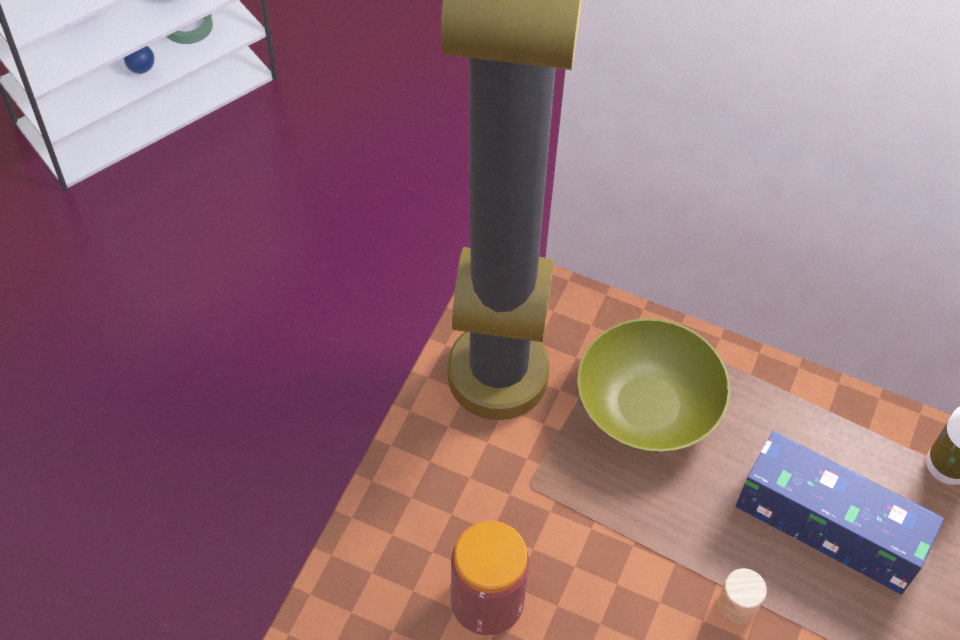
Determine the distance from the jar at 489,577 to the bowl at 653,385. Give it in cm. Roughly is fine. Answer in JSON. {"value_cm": 38}
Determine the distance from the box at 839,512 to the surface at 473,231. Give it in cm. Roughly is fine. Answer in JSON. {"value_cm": 51}
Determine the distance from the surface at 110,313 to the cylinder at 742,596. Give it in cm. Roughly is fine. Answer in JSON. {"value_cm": 159}
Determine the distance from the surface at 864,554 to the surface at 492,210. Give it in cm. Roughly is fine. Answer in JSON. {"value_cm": 58}
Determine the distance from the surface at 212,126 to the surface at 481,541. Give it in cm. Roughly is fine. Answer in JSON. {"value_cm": 174}
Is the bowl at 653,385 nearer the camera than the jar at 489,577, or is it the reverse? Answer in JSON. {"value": "jar"}
